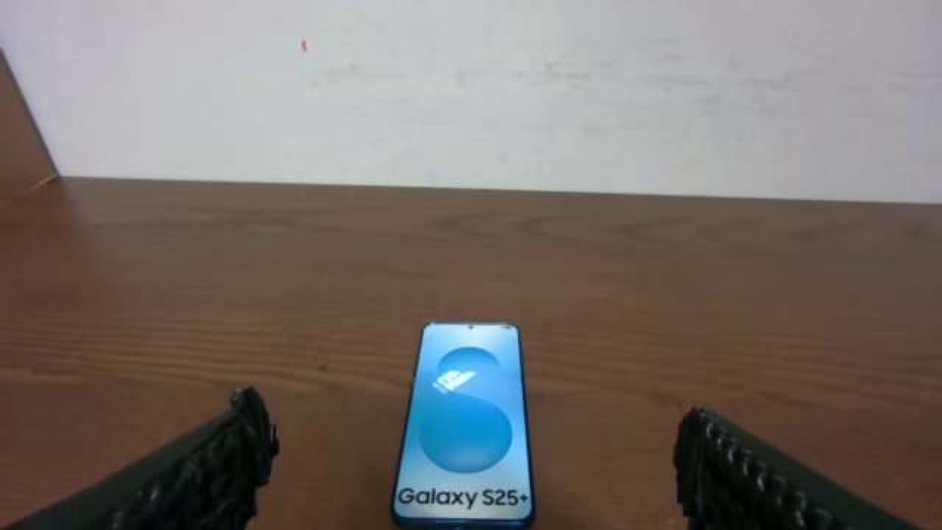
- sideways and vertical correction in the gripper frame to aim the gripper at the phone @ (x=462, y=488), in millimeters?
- Shift 6 mm to the left and 146 mm down.
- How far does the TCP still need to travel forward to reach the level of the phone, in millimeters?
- It's 105 mm.
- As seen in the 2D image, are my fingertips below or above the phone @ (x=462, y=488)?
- In the 2D image, the fingertips are above the phone @ (x=462, y=488).
